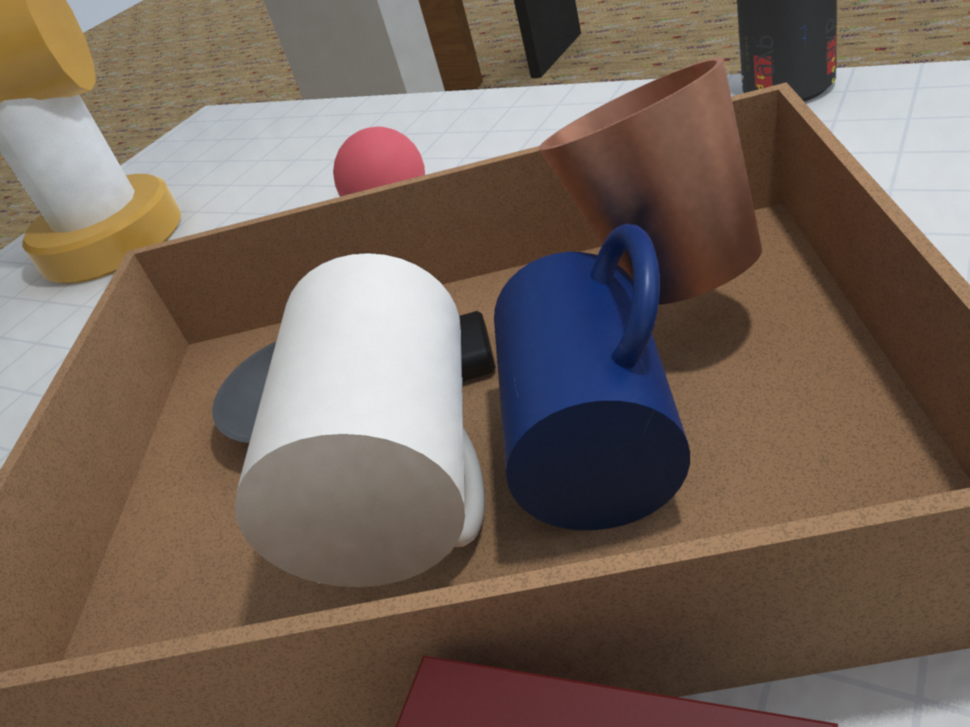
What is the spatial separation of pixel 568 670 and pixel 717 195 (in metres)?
0.209

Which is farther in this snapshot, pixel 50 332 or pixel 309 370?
pixel 50 332

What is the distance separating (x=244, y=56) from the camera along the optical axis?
3.640m

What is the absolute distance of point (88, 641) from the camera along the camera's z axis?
14.65 inches

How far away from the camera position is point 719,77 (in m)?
0.353

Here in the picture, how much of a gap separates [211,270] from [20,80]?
227 millimetres

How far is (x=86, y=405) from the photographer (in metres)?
0.425

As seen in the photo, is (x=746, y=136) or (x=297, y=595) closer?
(x=297, y=595)

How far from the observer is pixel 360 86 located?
5.569 feet

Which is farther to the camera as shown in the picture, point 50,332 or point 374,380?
point 50,332

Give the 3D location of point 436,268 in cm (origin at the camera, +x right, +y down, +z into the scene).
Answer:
(-3.1, -5.9, 52.0)

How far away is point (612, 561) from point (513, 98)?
577 millimetres

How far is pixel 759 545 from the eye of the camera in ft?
0.784

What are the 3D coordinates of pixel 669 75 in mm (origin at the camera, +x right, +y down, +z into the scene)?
(91, -141, 407)

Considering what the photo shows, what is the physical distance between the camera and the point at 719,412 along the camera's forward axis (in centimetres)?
38.2

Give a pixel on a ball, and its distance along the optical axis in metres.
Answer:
(375,160), 0.574 metres

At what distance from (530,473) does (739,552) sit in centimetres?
10.2

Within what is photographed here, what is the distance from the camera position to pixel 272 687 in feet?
0.902
